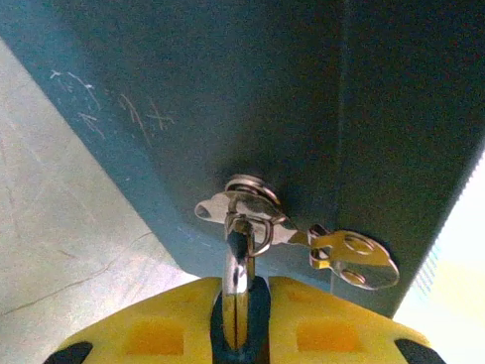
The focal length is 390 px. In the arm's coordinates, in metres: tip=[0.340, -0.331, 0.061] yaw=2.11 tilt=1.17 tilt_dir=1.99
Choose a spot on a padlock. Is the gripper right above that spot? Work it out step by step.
Padlock: pixel (238, 274)
Spot straight below the gripper: (105, 250)
Offset right in the picture ≈ -0.013 m (as if seen from straight overhead; perspective puts the point's pixel right of the landing spot)
Offset up in the picture ≈ 0.024 m (as if seen from straight overhead; perspective puts the point's pixel below the landing spot)
Picture right, in the arm's axes = (cos(yaw), sin(yaw)) = (cos(2.11), sin(2.11)) = (-0.513, 0.858)
Picture up, in the arm's axes = (-sin(yaw), cos(yaw)) = (-0.858, -0.513)
Move = offset right * picture right + offset up * picture up = -0.013 * (-0.513, 0.858) + 0.024 * (-0.858, -0.513) = (-0.014, -0.023) m
Target = tip + move = (0.340, -0.331) + (-0.014, -0.023) = (0.326, -0.354) m
Distance to move = sqrt((-0.014)^2 + (-0.023)^2) = 0.027 m
Lined up (within 0.02 m)? 0.027 >= 0.02, so no
